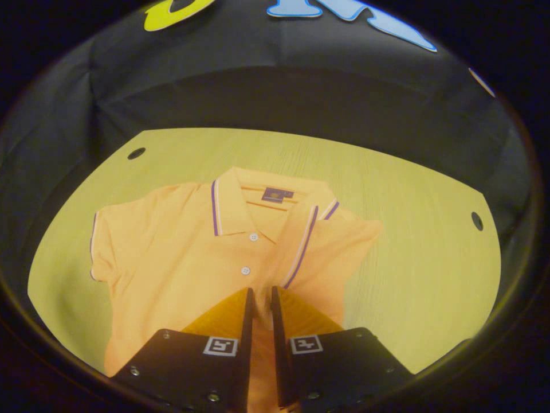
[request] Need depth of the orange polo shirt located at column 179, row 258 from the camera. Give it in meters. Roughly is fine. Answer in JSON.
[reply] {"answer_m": 0.17}
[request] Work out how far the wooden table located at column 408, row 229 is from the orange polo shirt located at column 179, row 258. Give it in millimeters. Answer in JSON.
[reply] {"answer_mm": 308}
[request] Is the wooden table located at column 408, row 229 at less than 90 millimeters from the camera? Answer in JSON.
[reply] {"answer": false}
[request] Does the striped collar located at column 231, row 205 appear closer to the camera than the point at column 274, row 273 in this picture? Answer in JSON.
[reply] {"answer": false}
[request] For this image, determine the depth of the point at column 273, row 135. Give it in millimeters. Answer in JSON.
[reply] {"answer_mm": 391}
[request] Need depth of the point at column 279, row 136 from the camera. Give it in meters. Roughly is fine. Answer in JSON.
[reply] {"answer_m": 0.39}
